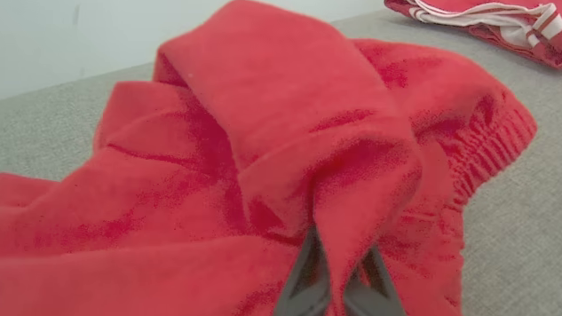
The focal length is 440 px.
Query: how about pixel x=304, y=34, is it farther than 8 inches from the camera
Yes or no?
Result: no
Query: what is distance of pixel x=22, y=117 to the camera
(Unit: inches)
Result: Depth: 10.9 inches.
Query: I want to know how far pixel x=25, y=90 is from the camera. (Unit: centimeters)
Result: I'd estimate 48.0 centimeters.
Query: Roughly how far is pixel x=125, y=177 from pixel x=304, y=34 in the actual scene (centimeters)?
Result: I get 7.5 centimeters.
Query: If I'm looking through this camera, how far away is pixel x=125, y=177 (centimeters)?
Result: I'd estimate 15.1 centimeters.
